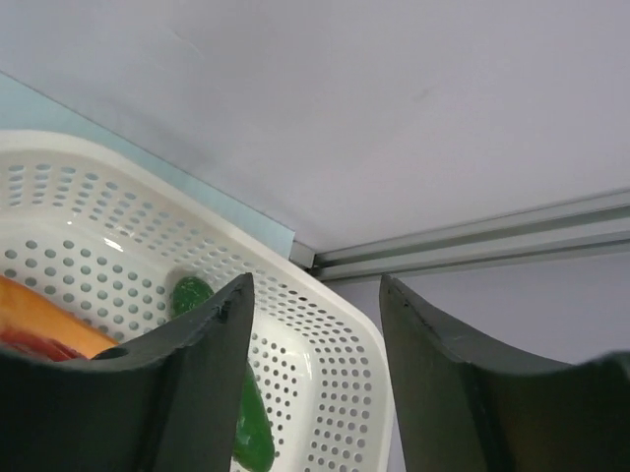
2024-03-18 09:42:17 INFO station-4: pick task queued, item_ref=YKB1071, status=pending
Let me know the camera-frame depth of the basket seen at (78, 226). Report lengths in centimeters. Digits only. 27.2
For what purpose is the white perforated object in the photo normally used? Holding and carrying items
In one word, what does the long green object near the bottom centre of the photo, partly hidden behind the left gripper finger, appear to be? Cucumber
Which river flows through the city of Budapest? The Danube flows through Budapest.
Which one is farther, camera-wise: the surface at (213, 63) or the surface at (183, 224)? surface at (183, 224)
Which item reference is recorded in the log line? The recorded item reference is YKB1071.
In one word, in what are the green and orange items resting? Basket
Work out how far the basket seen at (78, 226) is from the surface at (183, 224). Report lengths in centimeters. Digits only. 8.2
